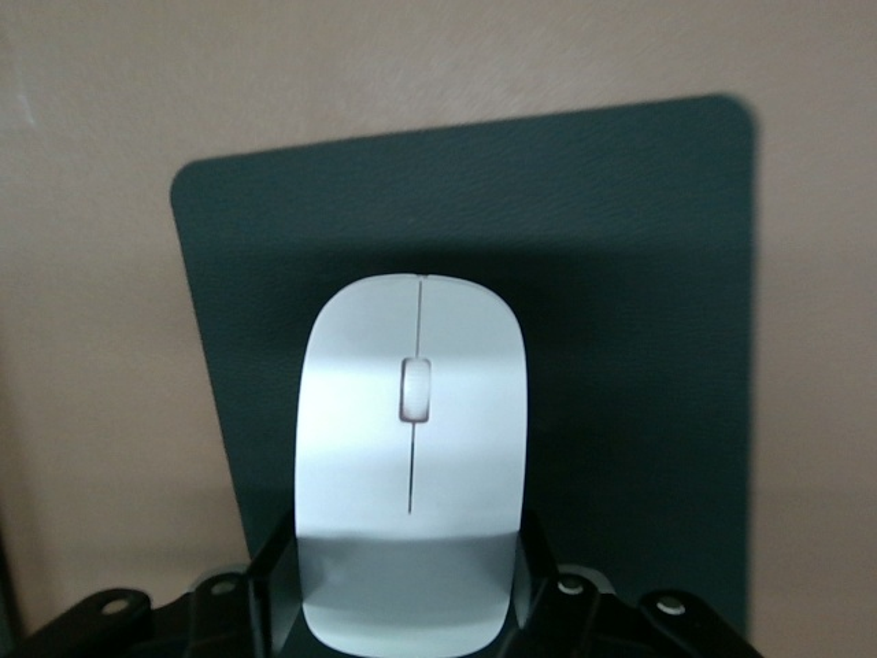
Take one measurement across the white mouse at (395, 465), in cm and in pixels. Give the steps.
True span: about 6.0 cm
Edges: (295, 462), (524, 470)
Apparent span = sqrt((524 - 295)^2 + (470 - 462)^2) = 229 px
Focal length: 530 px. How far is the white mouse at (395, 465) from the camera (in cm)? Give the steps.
Depth = focal length * true span / apparent span = 530 * 6.0 / 229 = 13.9 cm
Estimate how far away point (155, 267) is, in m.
0.158
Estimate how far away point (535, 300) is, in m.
0.155
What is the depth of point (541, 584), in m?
0.114
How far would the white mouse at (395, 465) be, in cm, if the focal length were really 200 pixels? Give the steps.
Depth = focal length * true span / apparent span = 200 * 6.0 / 229 = 5.2 cm
